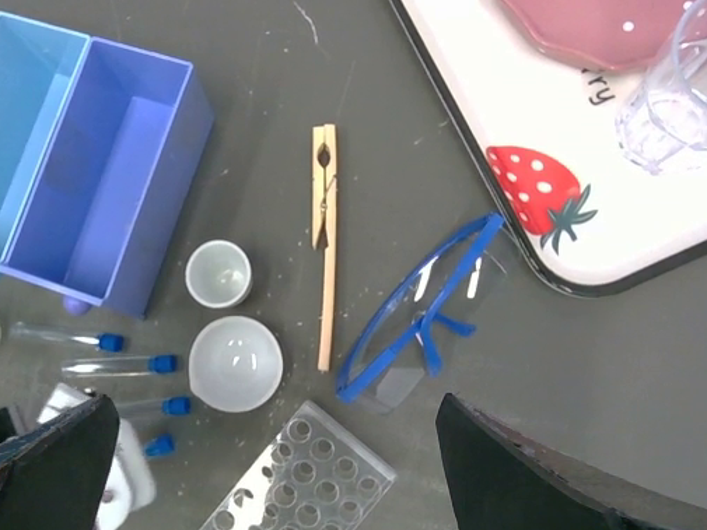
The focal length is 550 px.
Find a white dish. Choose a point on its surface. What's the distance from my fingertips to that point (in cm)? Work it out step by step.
Where the fingertips would meet: at (275, 411), depth ≈ 14.9 cm
White dish: at (235, 367), depth ≈ 38.4 cm
Ahead = object depth - fingertip depth = 38.4 - 14.9 = 23.5 cm
Right of the fingertips ≈ -3.4 cm
Down from the fingertips ≈ 0.1 cm
Straight-line distance = √(ahead² + right² + down²) = √(23.5² + (-3.4)² + 0.1²) = 23.7 cm
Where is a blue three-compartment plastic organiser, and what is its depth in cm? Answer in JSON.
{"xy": [24, 147], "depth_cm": 43.3}
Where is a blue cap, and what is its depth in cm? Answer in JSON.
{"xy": [157, 448], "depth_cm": 39.1}
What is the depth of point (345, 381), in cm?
37.2
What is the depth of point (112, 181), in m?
0.422
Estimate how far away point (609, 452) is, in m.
0.360
